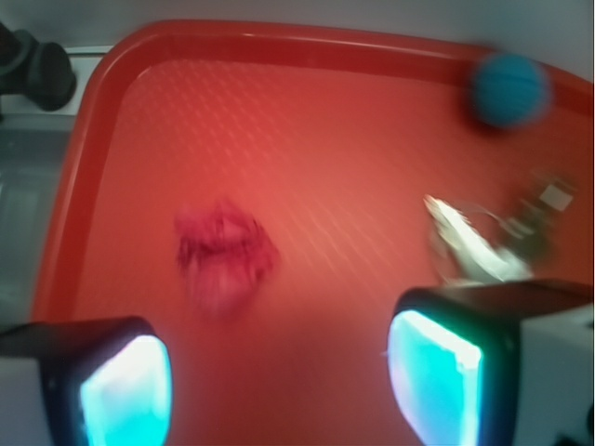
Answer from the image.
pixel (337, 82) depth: 17.7 cm.
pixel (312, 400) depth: 15.1 cm.
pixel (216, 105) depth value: 17.9 cm.
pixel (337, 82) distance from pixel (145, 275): 15.5 cm.
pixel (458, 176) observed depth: 16.3 cm.
